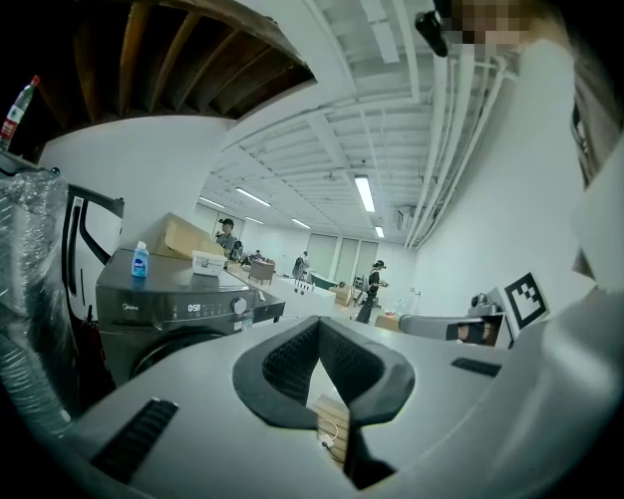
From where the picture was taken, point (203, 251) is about 1.11 meters away.
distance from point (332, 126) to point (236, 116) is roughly 1.23 meters
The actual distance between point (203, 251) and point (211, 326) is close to 0.89 meters.
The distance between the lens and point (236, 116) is 1.39 meters.
